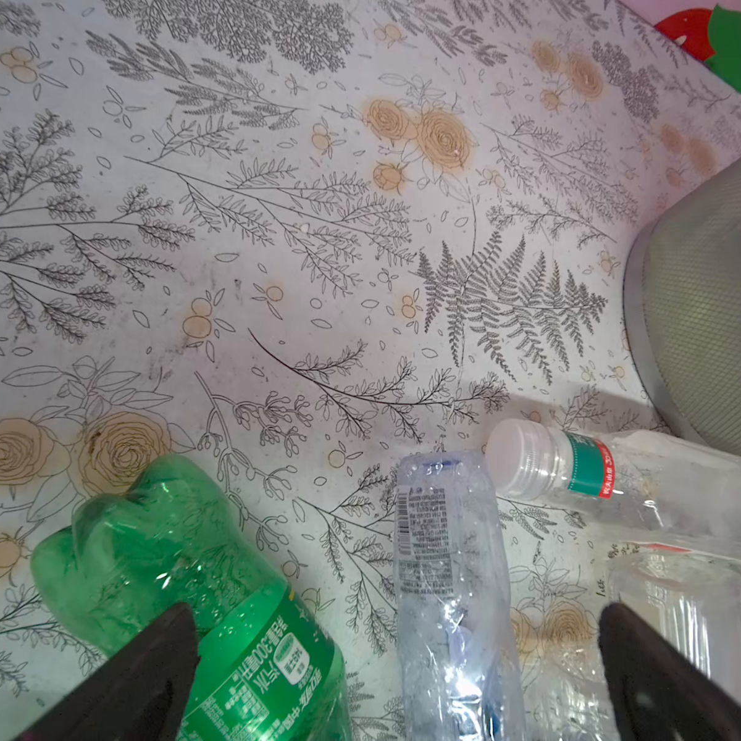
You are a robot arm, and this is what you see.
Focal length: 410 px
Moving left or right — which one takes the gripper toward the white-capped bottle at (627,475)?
right

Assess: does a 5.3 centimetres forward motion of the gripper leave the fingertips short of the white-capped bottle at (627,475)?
Yes.

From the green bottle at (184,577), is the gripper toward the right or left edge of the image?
right

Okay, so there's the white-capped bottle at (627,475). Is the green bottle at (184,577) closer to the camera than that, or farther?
closer

